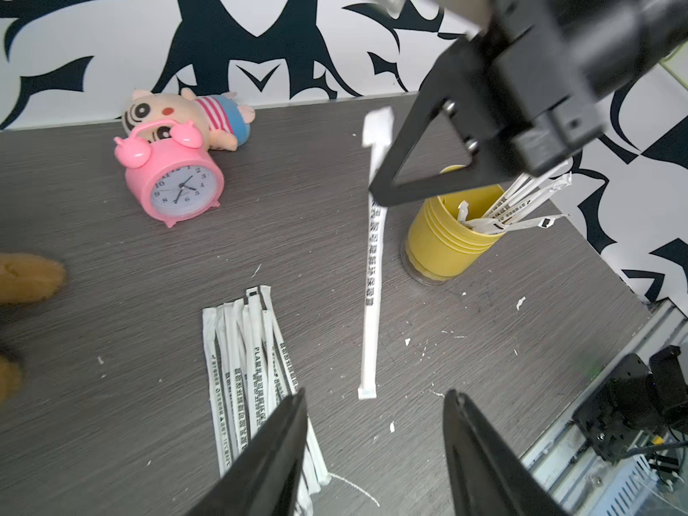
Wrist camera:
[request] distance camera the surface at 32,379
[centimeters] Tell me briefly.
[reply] Depth: 33.3 cm.
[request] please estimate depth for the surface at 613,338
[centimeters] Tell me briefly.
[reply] About 49.2 cm.
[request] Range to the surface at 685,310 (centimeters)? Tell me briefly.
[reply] Its depth is about 54.9 cm.
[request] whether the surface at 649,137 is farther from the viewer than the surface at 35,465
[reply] Yes
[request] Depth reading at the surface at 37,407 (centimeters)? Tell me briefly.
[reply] About 32.3 cm from the camera.
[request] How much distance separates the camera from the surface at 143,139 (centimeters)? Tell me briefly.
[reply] That's 36.1 cm.
